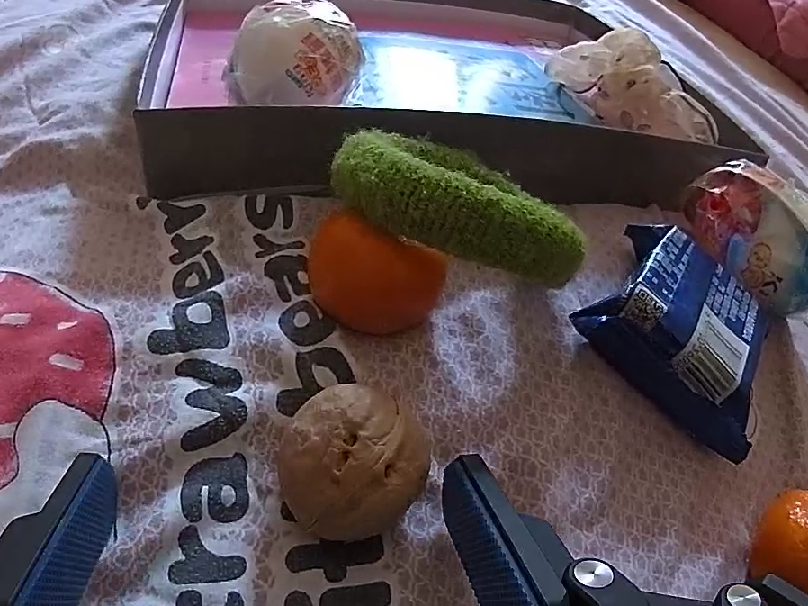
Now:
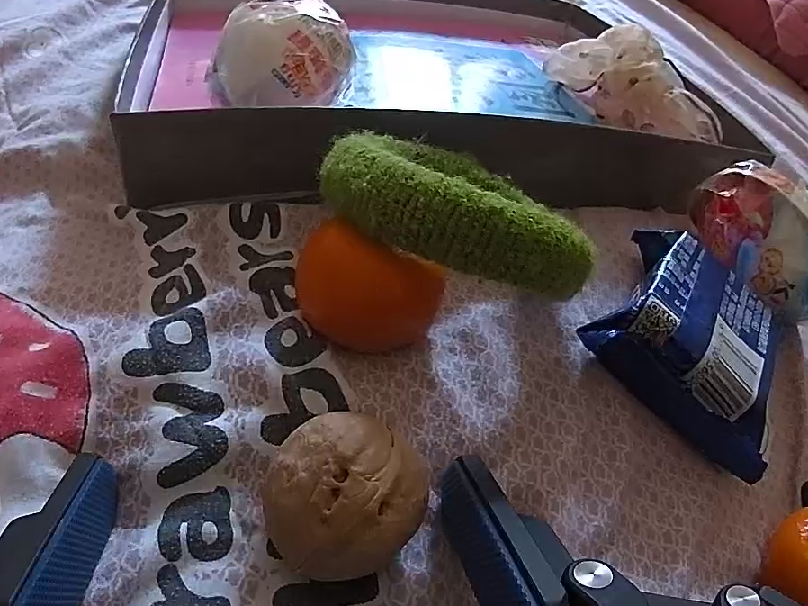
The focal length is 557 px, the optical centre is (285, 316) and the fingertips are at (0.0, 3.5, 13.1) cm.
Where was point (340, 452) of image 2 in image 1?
[350, 418]
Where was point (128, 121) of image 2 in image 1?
[148, 117]
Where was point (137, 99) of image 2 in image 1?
[156, 96]
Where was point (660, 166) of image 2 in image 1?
[656, 164]
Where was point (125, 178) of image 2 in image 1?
[145, 171]
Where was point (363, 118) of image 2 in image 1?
[371, 117]
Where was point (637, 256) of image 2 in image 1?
[629, 249]
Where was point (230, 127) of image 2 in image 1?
[245, 124]
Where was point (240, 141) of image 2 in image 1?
[254, 137]
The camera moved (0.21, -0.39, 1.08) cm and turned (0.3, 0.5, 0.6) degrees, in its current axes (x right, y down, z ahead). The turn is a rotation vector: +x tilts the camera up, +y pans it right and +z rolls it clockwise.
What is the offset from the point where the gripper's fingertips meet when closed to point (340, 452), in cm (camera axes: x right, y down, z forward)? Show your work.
Same point in image 1: (350, 418)
Lens distortion: small
Without the rotation = (350, 418) rotated by (-0.3, -0.5, -0.6) degrees = (346, 420)
Shift in y = 420 - 452 = -32 px
Pixels from centre = 420 - 316 = 104 px
Depth = (focal length * move down - pixels from centre * move ahead) / shift = (557 * (-0.39) - 104 * 1.08) / (-32) = (-217.23 - 112.32) / (-32) = -329.55 / (-32) = 10.3 cm
Right of the camera = (x - centre x) * depth / focal length = (340 - 285) * 10.3 / 557 = 1.0 cm
Down from the camera = (y - centre y) * depth / focal length = (452 - 316) * 10.3 / 557 = 2.5 cm
From the fingertips = (right, down, depth) - fingertips = (1.0, 2.5, 10.3) - (0.0, 3.5, 13.1) = (1.0, -1.0, -2.8) cm
Between the fingers? maybe
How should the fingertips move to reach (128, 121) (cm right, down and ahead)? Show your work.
Same point in image 1: (148, 117)
Lens distortion: too large to triangulate
Depth ≈ 15.9 cm
Right of the camera ≈ -4.8 cm
Down from the camera ≈ -6.0 cm
From the fingertips = (right, down, depth) - fingertips = (-4.8, -6.0, 15.9) - (0.0, 3.5, 13.1) = (-4.8, -9.5, 2.8) cm
Between the fingers? no
